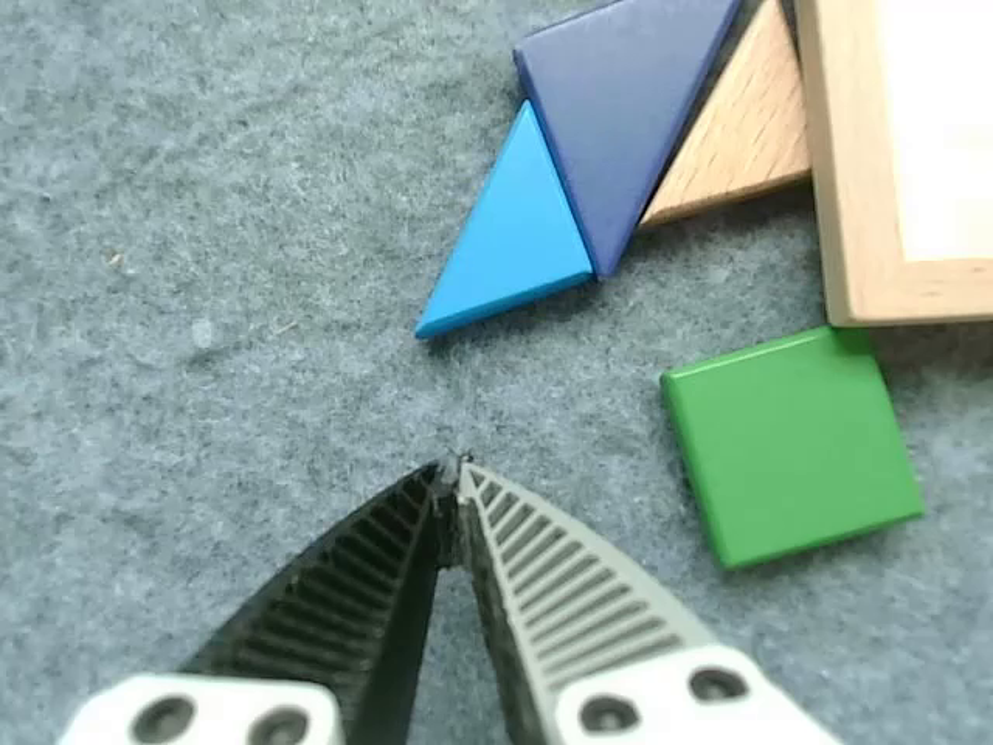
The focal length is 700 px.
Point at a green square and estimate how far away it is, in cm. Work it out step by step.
Position in the image: (790, 443)
Edges: (688, 476), (894, 412)
Size in pixels = sqrt((894 - 688)^2 + (476 - 412)^2) = 216 px
Actual size ≈ 3.5 cm
Distance from the camera = focal length * actual size / size in pixels = 700 * 3.5 / 216 = 11.3 cm
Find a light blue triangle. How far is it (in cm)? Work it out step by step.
Position in the image: (512, 236)
Edges: (469, 217), (588, 274)
Size in pixels = sqrt((588 - 469)^2 + (274 - 217)^2) = 132 px
Actual size ≈ 2.4 cm
Distance from the camera = focal length * actual size / size in pixels = 700 * 2.4 / 132 = 12.7 cm
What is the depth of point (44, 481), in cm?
14.3
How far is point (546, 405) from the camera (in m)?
0.13
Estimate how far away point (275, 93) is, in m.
0.14
